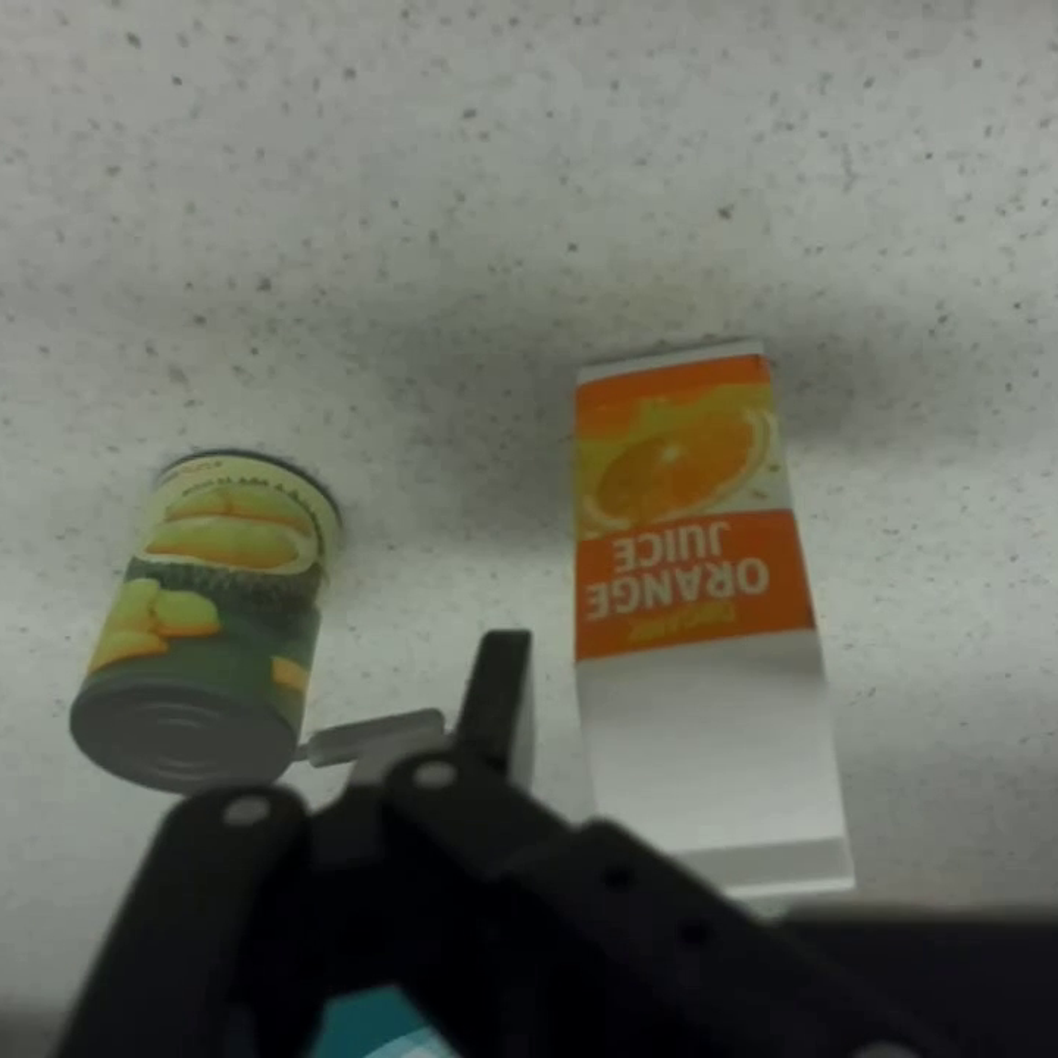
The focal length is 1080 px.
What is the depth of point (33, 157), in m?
0.185
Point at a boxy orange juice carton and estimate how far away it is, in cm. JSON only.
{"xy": [706, 714], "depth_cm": 17.1}
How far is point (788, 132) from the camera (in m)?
0.184
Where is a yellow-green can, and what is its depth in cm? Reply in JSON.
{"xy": [190, 700], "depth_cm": 20.2}
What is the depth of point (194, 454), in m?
0.238
